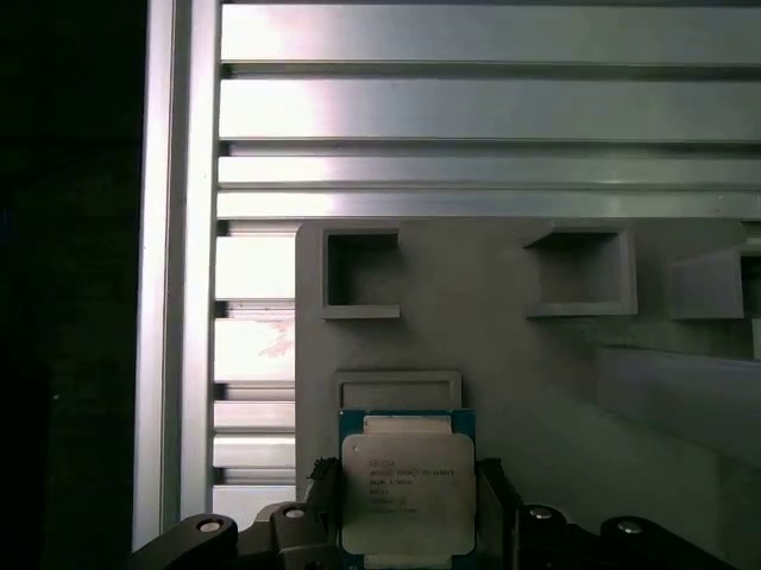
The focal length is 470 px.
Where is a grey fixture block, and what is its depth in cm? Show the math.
Position in the image: (717, 284)
Opposite edges: (714, 252), (714, 318)
Span in the image = 318 − 252 = 66 px
Physical span ≈ 2.8 cm
Distance = focal length × physical span ÷ span in the image = 470 × 2.8 ÷ 66 = 19.9 cm
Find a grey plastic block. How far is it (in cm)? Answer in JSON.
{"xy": [702, 400], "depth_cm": 15.1}
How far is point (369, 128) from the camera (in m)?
0.233
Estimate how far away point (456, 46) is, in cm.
23.5
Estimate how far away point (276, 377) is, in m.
0.226
